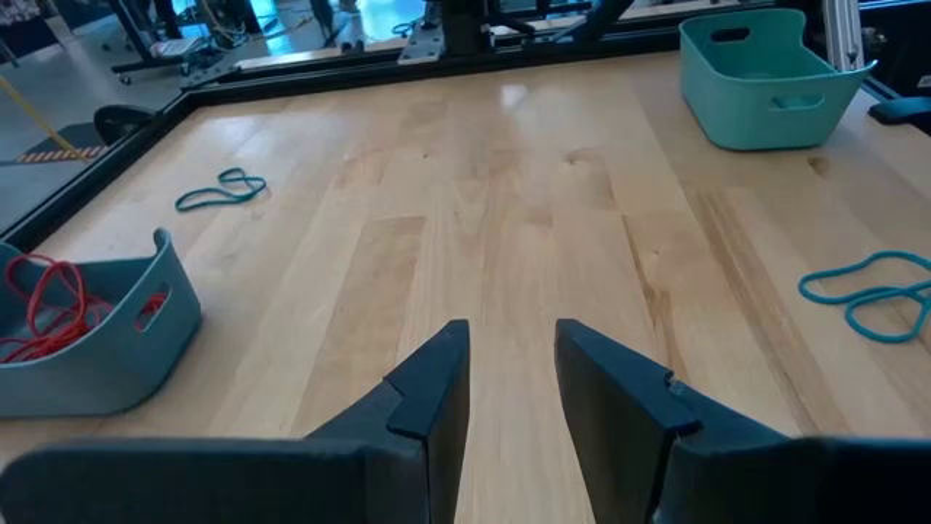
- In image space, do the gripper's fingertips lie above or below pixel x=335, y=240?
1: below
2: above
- 1
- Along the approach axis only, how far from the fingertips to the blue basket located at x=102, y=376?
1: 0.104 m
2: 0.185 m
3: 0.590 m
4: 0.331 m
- 1
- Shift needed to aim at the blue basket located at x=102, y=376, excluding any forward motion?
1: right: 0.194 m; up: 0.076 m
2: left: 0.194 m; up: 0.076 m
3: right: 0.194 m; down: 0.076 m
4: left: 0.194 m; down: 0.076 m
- 4
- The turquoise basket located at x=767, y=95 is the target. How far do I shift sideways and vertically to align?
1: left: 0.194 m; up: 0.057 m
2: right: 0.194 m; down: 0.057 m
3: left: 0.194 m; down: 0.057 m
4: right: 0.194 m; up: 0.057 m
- 4
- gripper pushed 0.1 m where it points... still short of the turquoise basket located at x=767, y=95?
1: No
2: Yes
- 2
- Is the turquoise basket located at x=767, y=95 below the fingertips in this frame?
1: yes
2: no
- 2
